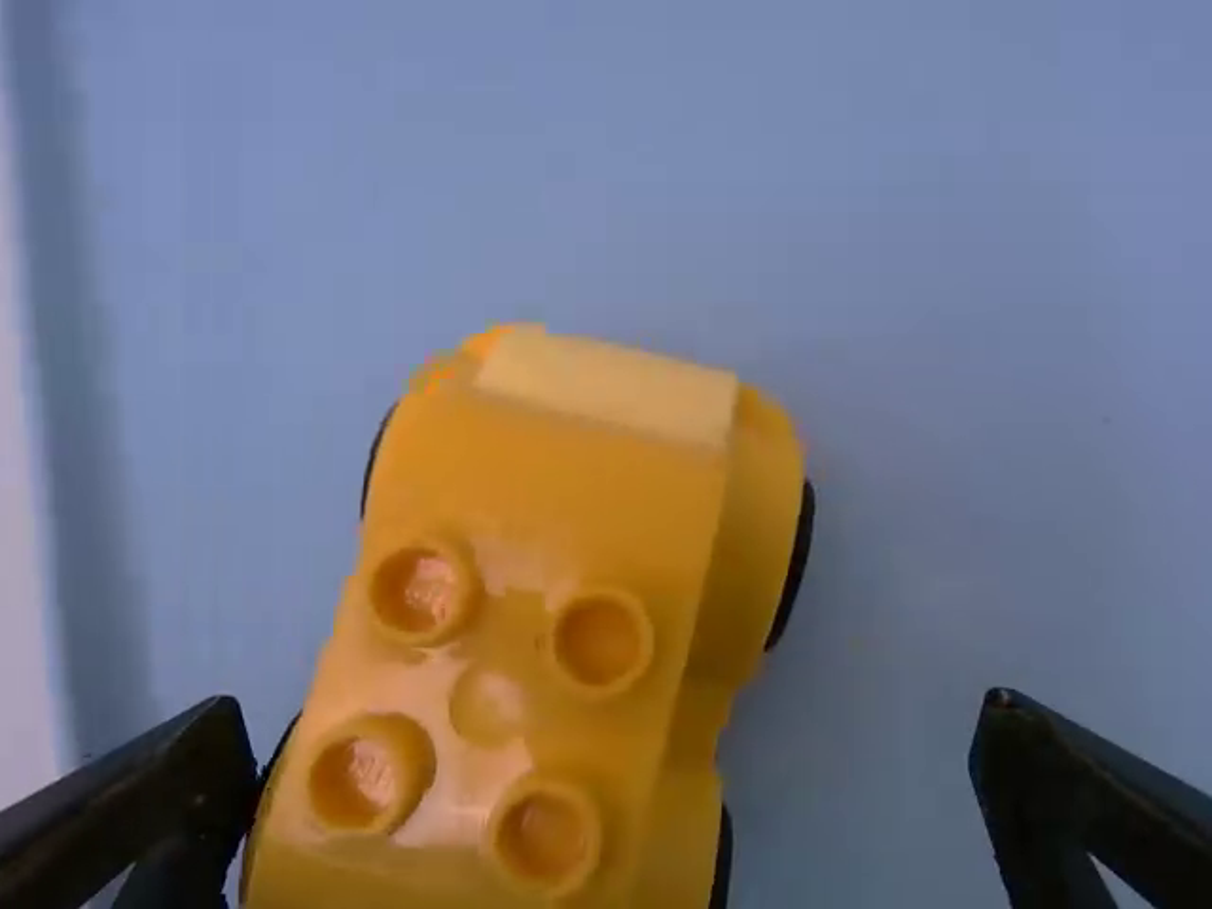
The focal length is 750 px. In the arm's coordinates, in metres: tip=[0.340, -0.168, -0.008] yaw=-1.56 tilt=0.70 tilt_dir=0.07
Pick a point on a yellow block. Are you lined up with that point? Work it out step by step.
Yellow block: pixel (516, 677)
Going straight down, the gripper lands at: (613, 735)
Error right in the image ≈ -0.007 m
Error up in the image ≈ 0.008 m
Image right, in the arm's axes = (cos(yaw), sin(yaw)) = (cos(-1.56), sin(-1.56)) = (0.011, -1.000)
Image up, in the arm's axes = (-sin(yaw), cos(yaw)) = (1.000, 0.011)
Move = error right × image right + error up × image up = -0.007 × (0.011, -1.000) + 0.008 × (1.000, 0.011) = (0.008, 0.007) m
Target = tip + move = (0.340, -0.168) + (0.008, 0.007) = (0.348, -0.161) m
Length of the move = √(0.008² + 0.007²) = 0.011 m
Lined up (within 0.02 m)? 0.011 < 0.02, so yes
